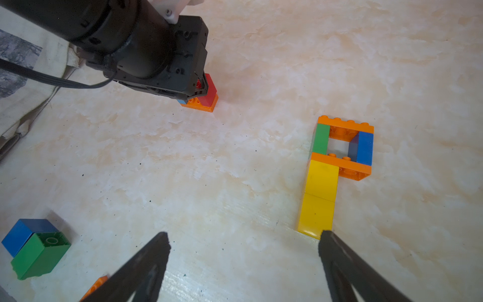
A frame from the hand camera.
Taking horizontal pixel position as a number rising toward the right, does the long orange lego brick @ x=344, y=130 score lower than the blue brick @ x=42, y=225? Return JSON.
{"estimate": "no"}
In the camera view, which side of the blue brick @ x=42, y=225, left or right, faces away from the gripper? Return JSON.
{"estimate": "left"}
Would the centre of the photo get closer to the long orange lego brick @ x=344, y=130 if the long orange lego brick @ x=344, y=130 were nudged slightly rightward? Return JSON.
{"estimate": "no"}
